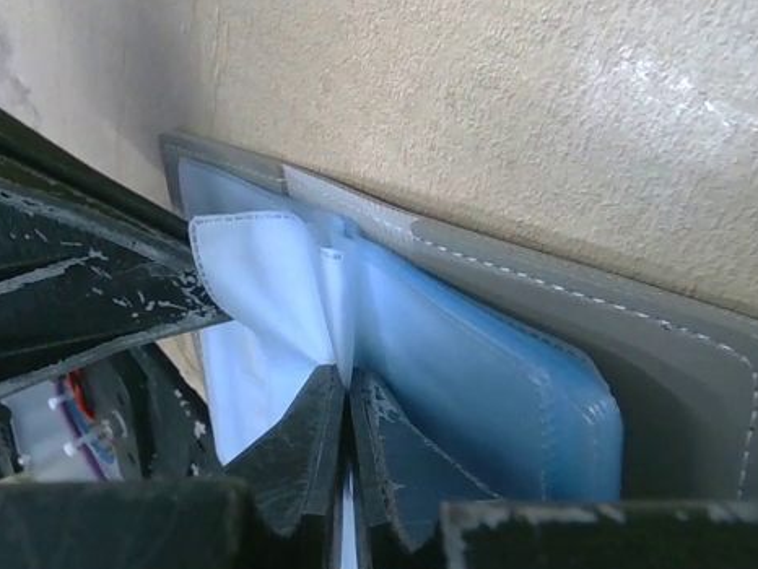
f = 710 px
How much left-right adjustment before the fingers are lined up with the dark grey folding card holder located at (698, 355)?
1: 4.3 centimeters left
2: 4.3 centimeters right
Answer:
2
